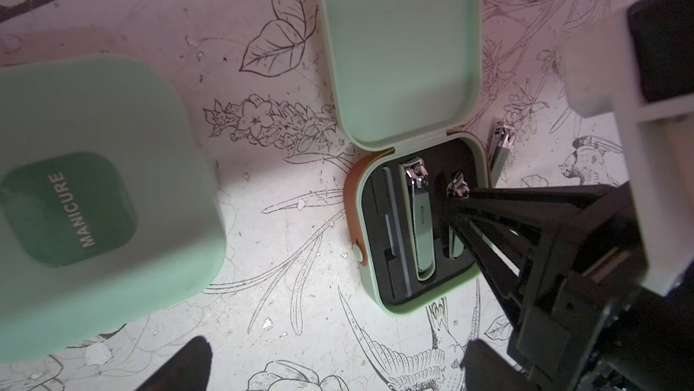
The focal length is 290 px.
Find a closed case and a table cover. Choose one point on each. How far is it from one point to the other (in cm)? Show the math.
Closed case: pixel (69, 297), depth ≈ 12.1 cm
Table cover: pixel (254, 53), depth ≈ 16.0 cm
Difference across the image ≈ 13.3 cm
Depth difference = 16.0 − 12.1 = 3.9 cm
Total distance = √(difference across the image² + depth difference²) = √(13.3² + 3.9²) = 13.9 cm
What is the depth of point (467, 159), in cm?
20.9
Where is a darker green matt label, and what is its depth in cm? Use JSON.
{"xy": [69, 207], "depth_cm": 11.8}
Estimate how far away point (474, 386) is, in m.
0.09
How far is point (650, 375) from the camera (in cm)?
10.5
